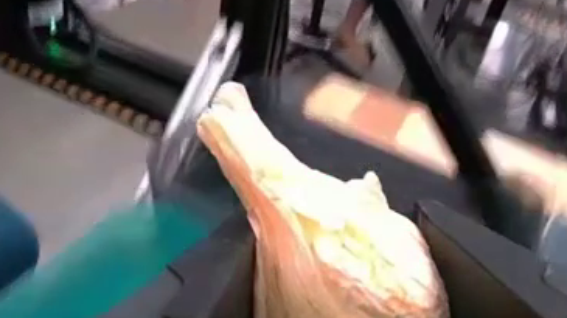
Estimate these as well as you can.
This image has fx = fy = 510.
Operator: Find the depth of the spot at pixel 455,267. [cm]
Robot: roughly 8.4 cm
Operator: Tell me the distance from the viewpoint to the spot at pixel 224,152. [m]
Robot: roughly 0.100 m
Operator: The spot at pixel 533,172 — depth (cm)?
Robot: roughly 47.1 cm
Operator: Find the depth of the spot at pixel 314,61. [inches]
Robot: roughly 106.6 in
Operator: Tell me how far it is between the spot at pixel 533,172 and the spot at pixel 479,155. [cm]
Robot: roughly 18.8 cm
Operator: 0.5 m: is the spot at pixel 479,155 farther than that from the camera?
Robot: no
